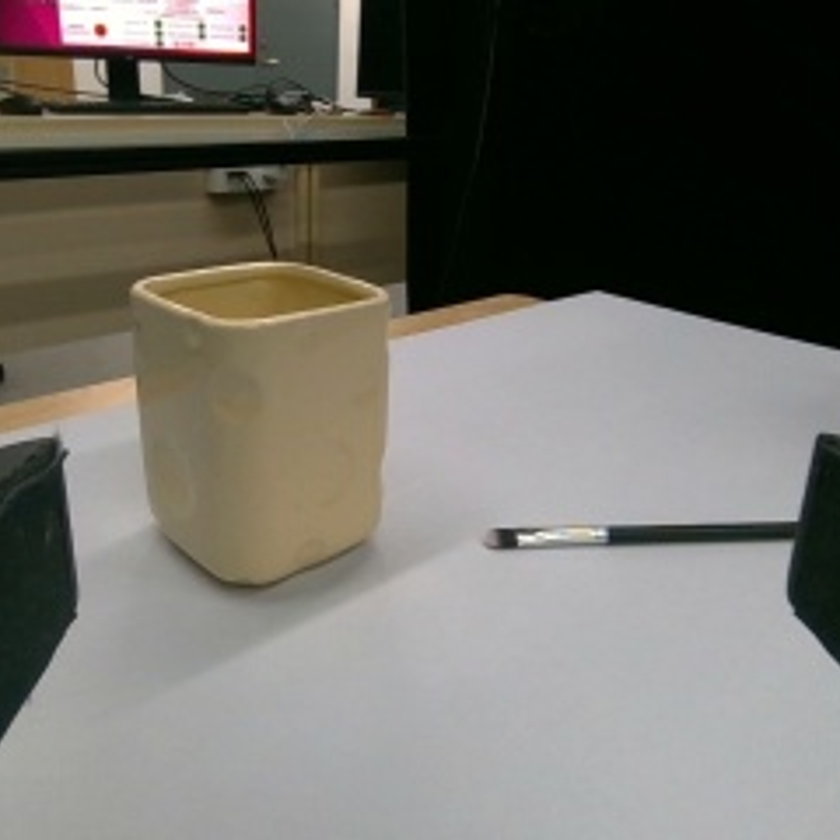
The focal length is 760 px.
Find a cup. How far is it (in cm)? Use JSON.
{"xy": [260, 421], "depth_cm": 26.8}
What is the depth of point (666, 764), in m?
0.225
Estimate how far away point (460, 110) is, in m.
1.546
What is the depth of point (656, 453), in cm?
42.4
